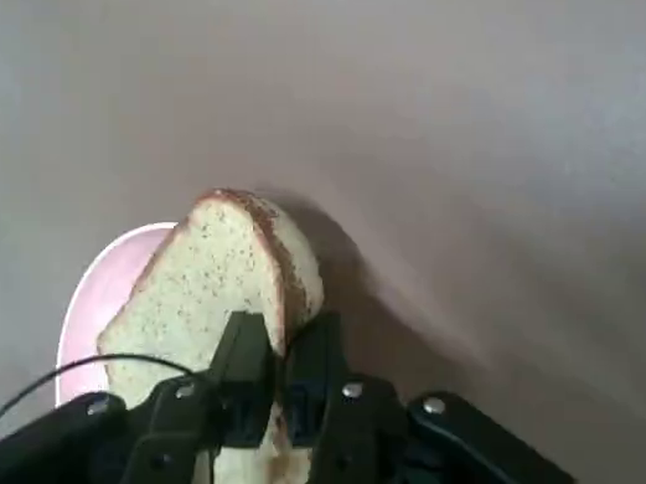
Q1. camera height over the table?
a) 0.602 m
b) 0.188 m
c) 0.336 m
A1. b

